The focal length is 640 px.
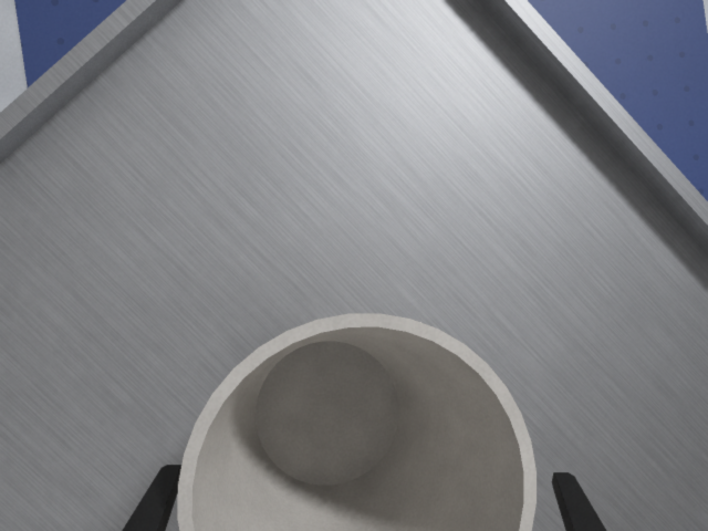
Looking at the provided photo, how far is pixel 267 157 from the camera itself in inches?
8.89

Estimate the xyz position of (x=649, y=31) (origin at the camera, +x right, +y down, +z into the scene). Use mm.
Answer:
(114, -90, 249)

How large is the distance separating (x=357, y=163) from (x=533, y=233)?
0.231 ft

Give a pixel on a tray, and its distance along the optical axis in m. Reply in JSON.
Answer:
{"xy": [335, 204], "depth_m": 0.229}

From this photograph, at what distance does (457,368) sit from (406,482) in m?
0.065

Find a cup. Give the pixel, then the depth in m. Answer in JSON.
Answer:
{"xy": [360, 437], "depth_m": 0.225}

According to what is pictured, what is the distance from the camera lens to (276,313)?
0.741 ft

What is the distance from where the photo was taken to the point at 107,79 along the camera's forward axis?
0.718 ft

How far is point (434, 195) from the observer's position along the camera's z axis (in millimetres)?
234

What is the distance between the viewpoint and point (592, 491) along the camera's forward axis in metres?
0.241

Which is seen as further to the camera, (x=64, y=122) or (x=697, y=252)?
(x=697, y=252)

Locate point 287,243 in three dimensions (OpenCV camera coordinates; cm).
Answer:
(-2.4, -0.8, 22.7)

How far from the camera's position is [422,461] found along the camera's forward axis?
7.92 inches

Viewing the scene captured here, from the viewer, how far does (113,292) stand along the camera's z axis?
8.60 inches

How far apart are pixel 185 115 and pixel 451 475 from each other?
5.75 inches

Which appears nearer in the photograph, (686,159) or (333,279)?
(333,279)

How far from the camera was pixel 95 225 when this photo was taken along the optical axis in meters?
0.218
